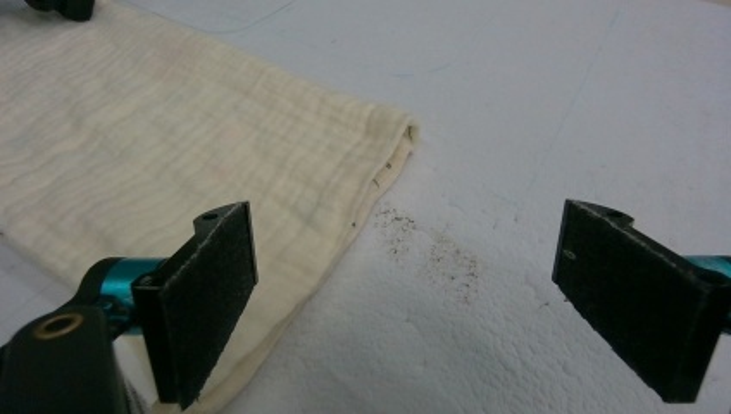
What distance is the spot at pixel (500, 195) from the camera at?
Approximately 6.5 inches.
what depth is the spot at pixel (285, 380) at
Approximately 4.8 inches.
What's the z-distance of the spot at pixel (645, 121) from the camera?
Approximately 7.6 inches.
